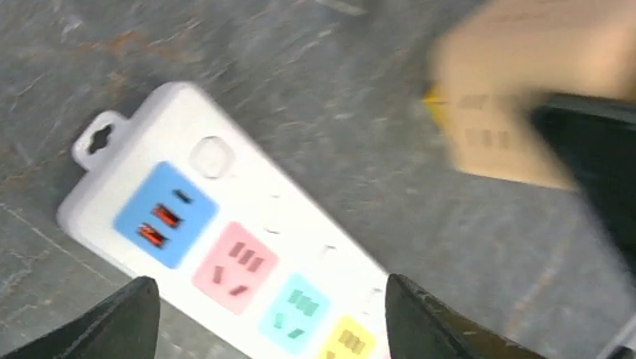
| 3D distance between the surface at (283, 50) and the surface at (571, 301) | 343 mm |
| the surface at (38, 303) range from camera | 211 mm |
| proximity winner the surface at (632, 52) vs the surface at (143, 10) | The surface at (632, 52) |
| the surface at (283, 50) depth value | 272 mm |
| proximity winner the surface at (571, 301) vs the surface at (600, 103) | The surface at (600, 103) |
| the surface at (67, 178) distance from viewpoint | 215 mm |
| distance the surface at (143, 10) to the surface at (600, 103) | 180 mm |
